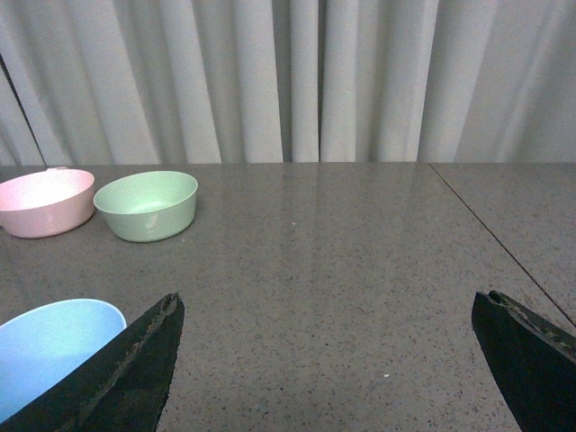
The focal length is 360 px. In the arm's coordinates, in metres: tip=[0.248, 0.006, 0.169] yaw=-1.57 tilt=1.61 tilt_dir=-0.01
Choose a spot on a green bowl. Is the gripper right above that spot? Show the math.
Green bowl: at (160, 213)
Spot straight below the gripper: below the image
Gap right in the image ≈ -0.150 m
Gap up in the image ≈ 0.270 m
Image right, in the arm's axes = (cos(yaw), sin(yaw)) = (cos(-1.57), sin(-1.57)) = (0.001, -1.000)
Image up, in the arm's axes = (-sin(yaw), cos(yaw)) = (1.000, 0.001)
Move = gap right × image right + gap up × image up = -0.150 × (0.001, -1.000) + 0.270 × (1.000, 0.001) = (0.270, 0.150) m
New position = tip + move = (0.248, 0.006) + (0.270, 0.150) = (0.518, 0.156) m
Length of the move = √(0.270² + 0.150²) = 0.309 m
Lined up (within 0.02 m)? 0.309 ≥ 0.02, so no
